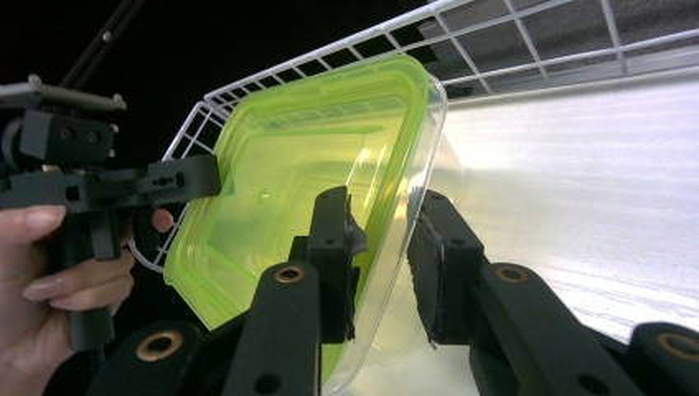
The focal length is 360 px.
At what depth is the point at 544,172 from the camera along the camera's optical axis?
12.9 centimetres

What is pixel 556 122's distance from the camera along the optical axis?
5.27 inches

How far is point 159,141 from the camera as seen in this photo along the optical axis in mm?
1047

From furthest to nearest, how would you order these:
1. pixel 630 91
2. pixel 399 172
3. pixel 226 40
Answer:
pixel 226 40, pixel 630 91, pixel 399 172

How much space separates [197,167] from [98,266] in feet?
0.321

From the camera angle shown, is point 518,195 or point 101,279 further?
point 101,279

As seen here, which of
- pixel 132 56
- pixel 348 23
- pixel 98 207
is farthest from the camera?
pixel 348 23

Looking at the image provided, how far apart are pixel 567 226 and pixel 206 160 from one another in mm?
170

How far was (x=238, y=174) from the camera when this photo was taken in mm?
214

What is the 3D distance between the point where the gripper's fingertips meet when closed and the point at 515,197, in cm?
5.8

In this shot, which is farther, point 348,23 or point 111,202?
point 348,23

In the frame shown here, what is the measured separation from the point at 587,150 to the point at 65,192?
237mm

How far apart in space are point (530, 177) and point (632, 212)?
3.4 cm

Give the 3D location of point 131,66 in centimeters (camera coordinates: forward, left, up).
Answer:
(96.8, 59.1, 36.0)

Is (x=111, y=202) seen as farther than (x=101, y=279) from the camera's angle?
No

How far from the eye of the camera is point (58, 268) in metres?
0.216

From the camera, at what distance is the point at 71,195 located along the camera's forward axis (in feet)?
0.615

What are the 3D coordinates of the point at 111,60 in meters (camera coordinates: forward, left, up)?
(0.936, 0.624, 0.366)

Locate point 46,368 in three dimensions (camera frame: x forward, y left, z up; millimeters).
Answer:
(227, 192, -108)

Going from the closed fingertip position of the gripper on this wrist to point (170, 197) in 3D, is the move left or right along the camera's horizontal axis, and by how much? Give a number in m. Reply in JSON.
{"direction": "left", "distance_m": 0.106}

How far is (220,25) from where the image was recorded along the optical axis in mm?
1110

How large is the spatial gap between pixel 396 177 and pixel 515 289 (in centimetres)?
4.4

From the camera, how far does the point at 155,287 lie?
1138mm

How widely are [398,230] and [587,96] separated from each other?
0.094 meters

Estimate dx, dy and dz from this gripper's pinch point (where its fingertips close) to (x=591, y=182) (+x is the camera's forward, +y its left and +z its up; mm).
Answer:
(4, -71, 14)

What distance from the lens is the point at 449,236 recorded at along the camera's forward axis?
74 millimetres

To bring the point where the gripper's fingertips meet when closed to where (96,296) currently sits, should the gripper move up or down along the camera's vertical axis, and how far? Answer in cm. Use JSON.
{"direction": "down", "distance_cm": 5.1}
